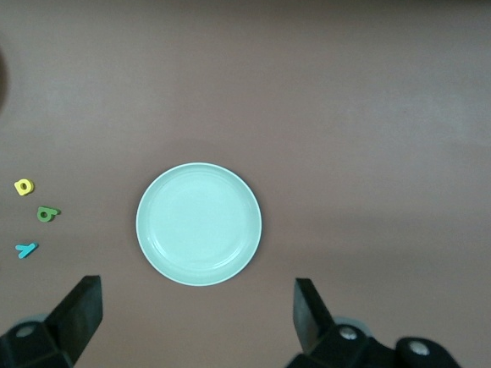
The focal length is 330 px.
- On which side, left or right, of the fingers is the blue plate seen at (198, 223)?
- Left
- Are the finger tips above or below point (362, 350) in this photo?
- Above
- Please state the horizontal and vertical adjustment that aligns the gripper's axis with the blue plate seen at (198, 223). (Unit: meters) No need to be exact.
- 0.02 m left, 0.08 m down
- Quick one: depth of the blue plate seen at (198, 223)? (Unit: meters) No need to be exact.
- 0.54 m
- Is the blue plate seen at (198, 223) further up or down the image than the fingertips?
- Up
